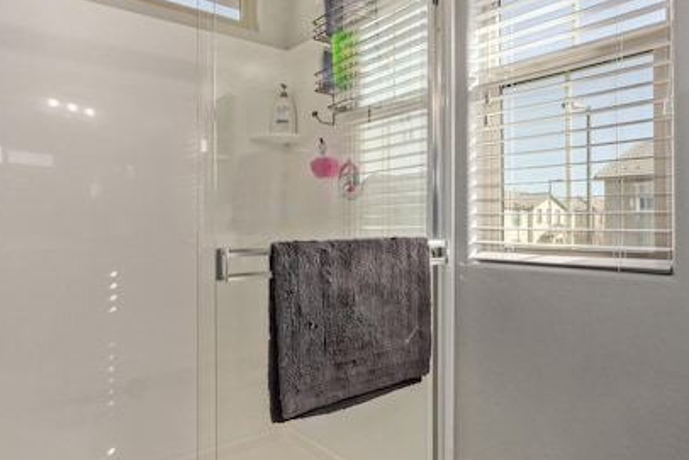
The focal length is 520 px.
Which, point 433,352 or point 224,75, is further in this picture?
point 433,352

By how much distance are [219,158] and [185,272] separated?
0.94 m

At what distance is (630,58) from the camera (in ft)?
4.29

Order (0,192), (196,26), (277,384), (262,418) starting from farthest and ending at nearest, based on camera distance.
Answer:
(196,26)
(0,192)
(262,418)
(277,384)

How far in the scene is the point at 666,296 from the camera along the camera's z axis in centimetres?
122

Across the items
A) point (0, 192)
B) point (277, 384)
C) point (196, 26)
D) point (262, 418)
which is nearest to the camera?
point (277, 384)

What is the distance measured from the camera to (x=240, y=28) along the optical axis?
1.47 metres

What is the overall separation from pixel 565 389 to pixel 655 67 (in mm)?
880

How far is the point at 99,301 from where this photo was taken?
6.72 ft

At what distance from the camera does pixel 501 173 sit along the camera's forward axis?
1.62m

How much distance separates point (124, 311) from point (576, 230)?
5.52 ft

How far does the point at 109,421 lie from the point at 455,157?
165 cm

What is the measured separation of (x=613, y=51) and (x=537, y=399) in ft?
3.24

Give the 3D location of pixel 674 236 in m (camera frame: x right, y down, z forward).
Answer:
(0.79, 0.02, 1.21)

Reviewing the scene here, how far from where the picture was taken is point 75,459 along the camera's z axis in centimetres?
202

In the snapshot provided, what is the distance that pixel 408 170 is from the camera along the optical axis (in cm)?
169

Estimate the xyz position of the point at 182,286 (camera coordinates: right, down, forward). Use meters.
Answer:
(-0.68, 0.23, 2.24)

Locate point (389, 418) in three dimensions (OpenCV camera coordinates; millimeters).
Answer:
(153, 625, 1751)

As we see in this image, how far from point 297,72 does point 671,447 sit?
1393 mm

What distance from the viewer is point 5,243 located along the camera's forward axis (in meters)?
1.88

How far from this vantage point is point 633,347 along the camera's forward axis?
1.28 m

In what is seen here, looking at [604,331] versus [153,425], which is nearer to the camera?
[604,331]

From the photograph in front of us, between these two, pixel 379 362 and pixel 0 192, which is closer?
pixel 379 362
